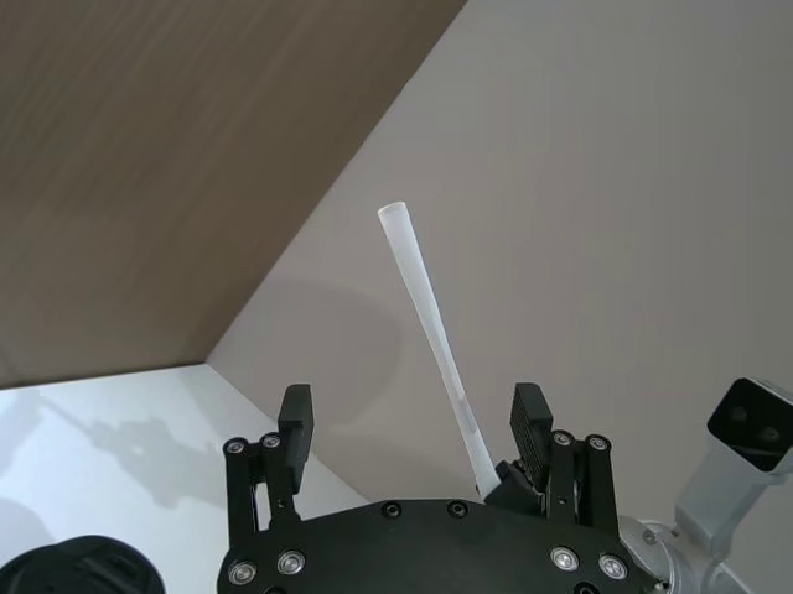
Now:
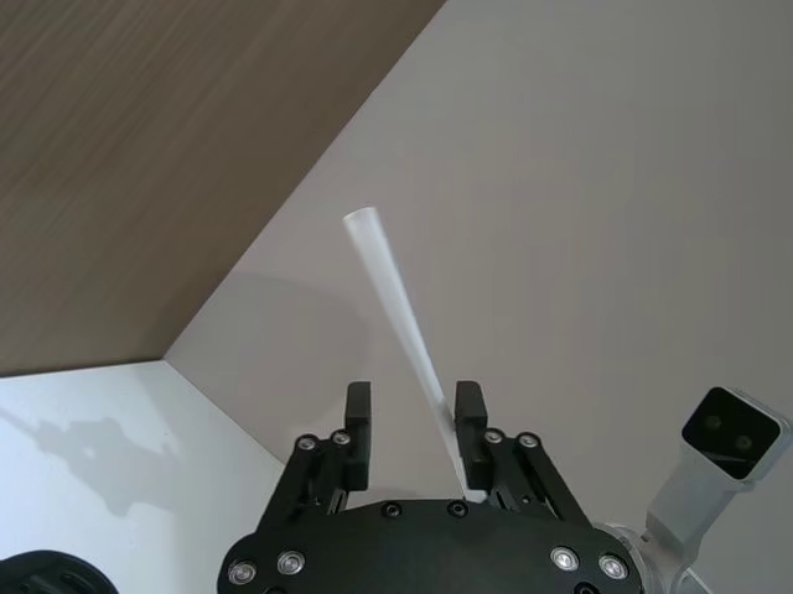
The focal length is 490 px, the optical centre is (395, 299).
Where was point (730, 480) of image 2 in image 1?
[757, 472]
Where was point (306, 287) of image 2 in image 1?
[339, 290]
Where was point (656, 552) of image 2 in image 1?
[686, 547]
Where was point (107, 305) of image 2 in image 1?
[152, 311]
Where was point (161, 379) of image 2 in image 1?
[204, 381]
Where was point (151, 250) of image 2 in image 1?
[191, 259]
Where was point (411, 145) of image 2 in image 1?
[438, 147]
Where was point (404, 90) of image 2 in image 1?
[429, 93]
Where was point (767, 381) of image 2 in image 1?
out of view
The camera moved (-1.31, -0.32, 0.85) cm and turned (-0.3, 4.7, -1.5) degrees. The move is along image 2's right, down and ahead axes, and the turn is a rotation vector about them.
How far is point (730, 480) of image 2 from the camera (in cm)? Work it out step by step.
Same point in image 1: (757, 472)
Lens distortion: small
Without the rotation = (757, 472) rotated by (0.3, -4.7, 1.5) degrees = (693, 468)
Parallax in x = 693 - 730 = -37 px
Pixels from centre = 693 - 395 = 298 px
Depth = (focal length * move right - pixels from centre * move ahead) / parallax = (490 * (-1.31) - 298 * 0.85) / (-37) = (-641.9 - 253.3) / (-37) = -895.2 / (-37) = 24.2 cm
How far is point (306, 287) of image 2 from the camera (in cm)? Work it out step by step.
Same point in image 1: (339, 290)
Lens distortion: small
Without the rotation = (339, 290) rotated by (0.3, -4.7, 1.5) degrees = (298, 285)
Parallax in x = 298 - 306 = -8 px, too small to triangulate
Depth by eye: about 72.5 cm
